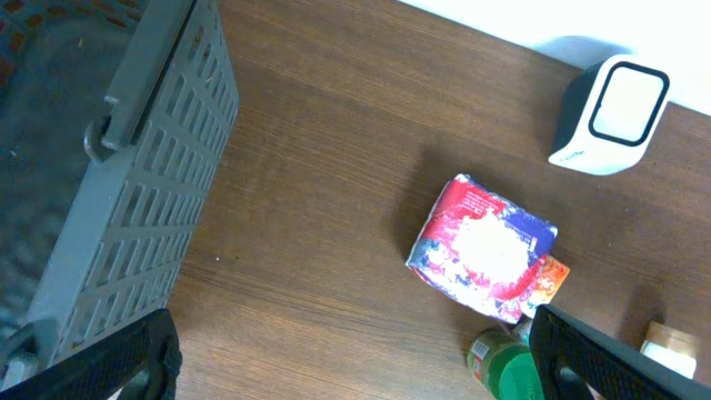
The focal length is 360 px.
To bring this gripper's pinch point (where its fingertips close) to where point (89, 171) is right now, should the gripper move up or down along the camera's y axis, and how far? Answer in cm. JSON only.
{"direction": "up", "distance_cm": 4.8}

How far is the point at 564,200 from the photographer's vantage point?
47.3cm

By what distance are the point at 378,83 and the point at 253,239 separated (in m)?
0.251

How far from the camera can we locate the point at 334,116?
0.456 meters

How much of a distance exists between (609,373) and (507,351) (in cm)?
36.1

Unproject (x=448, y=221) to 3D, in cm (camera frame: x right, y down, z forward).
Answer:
(10.0, 2.3, 40.0)

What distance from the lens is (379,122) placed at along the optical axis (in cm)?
46.1

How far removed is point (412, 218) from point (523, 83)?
0.239m

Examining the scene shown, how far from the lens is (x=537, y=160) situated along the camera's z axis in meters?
0.475

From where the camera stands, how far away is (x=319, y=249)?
0.438 meters

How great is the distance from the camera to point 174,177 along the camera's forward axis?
26.9 centimetres

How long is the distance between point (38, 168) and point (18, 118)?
6.3 cm

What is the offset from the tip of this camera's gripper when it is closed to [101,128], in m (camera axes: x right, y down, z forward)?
(-0.117, -0.067, 0.070)

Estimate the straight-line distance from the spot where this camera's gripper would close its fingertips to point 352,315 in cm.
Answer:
35.4

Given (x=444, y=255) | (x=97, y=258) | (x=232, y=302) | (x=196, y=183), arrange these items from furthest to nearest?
(x=232, y=302)
(x=444, y=255)
(x=196, y=183)
(x=97, y=258)

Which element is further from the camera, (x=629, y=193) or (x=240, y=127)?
(x=629, y=193)

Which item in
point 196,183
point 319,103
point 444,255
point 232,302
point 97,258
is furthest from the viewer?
point 319,103

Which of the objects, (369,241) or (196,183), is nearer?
(196,183)

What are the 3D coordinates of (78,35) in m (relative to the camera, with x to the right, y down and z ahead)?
(-0.332, -0.197, 0.424)

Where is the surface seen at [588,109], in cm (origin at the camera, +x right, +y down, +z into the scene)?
(26.5, -10.6, 41.1)

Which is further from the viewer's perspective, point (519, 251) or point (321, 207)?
point (321, 207)

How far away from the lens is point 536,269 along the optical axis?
40.1 cm

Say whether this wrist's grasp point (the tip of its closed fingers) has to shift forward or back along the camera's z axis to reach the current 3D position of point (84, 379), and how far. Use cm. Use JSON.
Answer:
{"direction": "back", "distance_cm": 2.8}

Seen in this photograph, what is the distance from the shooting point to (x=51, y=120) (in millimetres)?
412

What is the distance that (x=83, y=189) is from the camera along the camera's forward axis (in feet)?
0.541

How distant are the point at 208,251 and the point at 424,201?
10.62 inches
